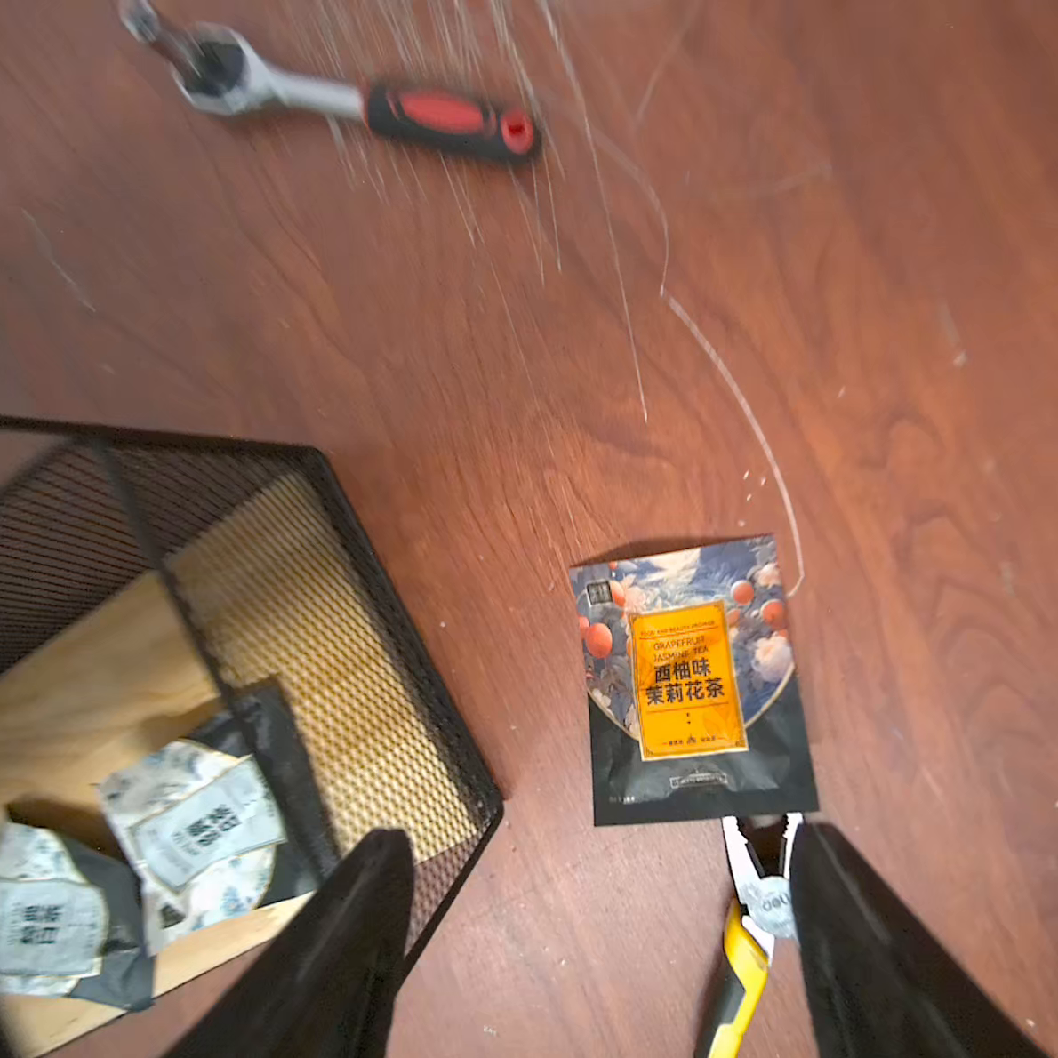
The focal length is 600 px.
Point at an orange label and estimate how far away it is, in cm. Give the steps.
Position in the image: (688, 680)
Edges: (634, 687), (735, 675)
Apparent span = sqrt((735 - 634)^2 + (687 - 675)^2) = 102 px
True span: about 3.6 cm
Depth = focal length * true span / apparent span = 600 * 3.6 / 102 = 21.2 cm
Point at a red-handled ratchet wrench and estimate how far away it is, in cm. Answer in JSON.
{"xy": [353, 95], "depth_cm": 22.3}
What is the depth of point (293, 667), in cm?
23.7
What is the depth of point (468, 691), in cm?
24.0
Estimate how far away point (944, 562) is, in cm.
20.5
